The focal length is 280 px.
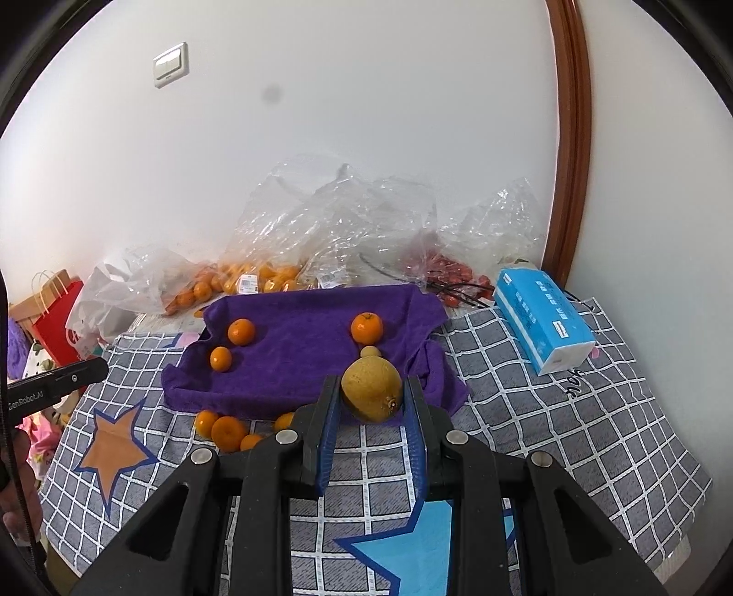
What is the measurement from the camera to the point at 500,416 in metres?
0.27

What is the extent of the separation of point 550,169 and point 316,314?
1.819 ft

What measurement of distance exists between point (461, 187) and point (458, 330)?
0.950 ft

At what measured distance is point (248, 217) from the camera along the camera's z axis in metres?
0.45

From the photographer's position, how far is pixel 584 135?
1.156 ft

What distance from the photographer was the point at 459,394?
0.29 m

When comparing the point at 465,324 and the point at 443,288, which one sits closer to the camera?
the point at 465,324

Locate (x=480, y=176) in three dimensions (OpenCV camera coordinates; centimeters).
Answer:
(21.1, -26.3, 47.5)

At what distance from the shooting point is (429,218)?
36.7 centimetres

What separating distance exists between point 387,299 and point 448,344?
11.4cm

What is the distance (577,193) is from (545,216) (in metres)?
0.10

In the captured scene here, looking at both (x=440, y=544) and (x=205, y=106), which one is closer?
(x=440, y=544)

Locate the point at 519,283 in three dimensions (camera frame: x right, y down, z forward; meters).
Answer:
(0.204, -0.040, 0.353)

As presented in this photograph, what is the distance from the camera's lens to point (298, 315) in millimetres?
437

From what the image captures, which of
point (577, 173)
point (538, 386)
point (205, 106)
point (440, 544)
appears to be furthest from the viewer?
point (577, 173)

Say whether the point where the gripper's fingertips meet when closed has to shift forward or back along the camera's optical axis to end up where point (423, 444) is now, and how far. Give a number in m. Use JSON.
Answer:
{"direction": "back", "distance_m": 0.052}

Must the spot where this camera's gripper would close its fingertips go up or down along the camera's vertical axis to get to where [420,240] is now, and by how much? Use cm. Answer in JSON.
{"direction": "up", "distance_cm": 13.9}

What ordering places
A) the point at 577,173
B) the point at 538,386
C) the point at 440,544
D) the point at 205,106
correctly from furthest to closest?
the point at 577,173
the point at 205,106
the point at 538,386
the point at 440,544

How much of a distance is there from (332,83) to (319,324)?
16.45 inches

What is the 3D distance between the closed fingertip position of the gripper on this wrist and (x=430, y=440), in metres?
0.06

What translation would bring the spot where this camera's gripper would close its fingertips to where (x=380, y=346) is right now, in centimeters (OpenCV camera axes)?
(1.0, 0.9, 24.5)

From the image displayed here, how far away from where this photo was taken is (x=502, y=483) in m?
0.06

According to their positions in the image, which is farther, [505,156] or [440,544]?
[505,156]

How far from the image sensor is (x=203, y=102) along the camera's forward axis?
0.36 metres

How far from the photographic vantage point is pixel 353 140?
17.22 inches

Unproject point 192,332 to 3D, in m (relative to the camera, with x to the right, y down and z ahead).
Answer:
(-0.317, 0.036, 0.427)

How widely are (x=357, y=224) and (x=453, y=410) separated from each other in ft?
0.94
